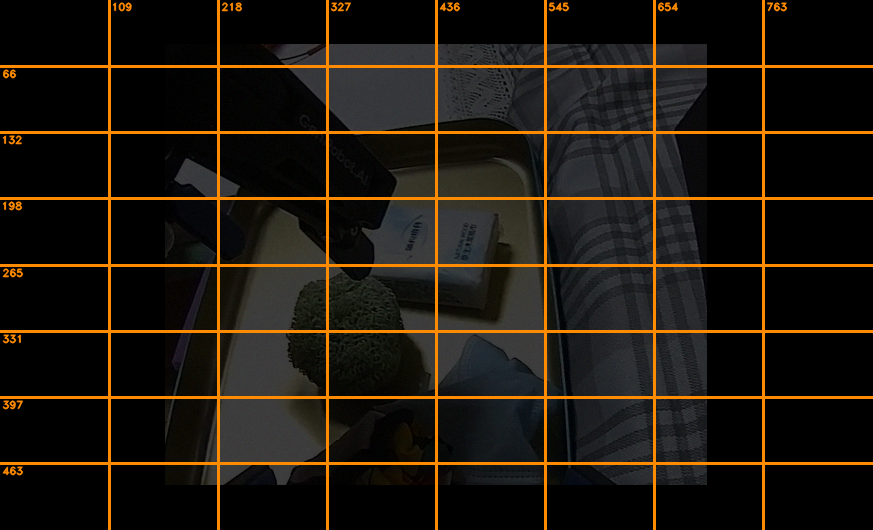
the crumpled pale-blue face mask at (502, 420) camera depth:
21.8 cm
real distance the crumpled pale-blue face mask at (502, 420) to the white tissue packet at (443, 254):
10.6 cm
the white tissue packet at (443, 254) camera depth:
29.5 cm
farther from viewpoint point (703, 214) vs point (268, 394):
Point (268, 394)
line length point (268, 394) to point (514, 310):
14.6 cm
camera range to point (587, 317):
23.7 cm
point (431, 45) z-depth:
53.4 cm
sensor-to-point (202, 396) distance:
28.7 cm
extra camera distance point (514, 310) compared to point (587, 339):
6.5 cm
